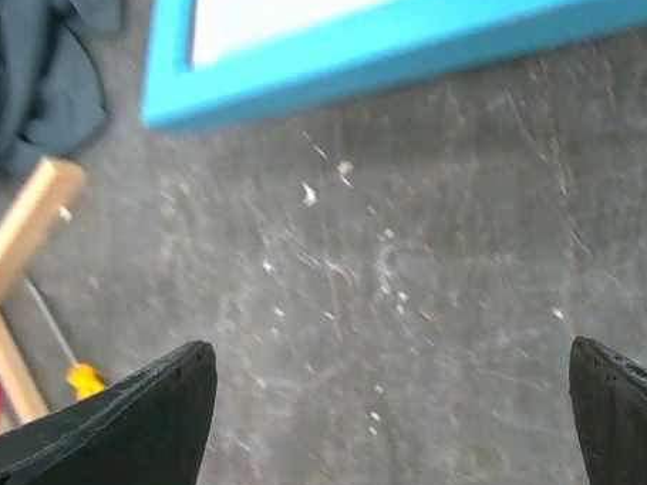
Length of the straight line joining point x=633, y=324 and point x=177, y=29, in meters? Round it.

0.23 m.

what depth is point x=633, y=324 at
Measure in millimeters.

233 mm.

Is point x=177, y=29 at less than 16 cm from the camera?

No.

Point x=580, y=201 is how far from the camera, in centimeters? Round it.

25 cm.

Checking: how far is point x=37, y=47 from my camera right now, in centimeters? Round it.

42 cm.

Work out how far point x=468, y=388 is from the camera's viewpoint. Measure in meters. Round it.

0.27 m.

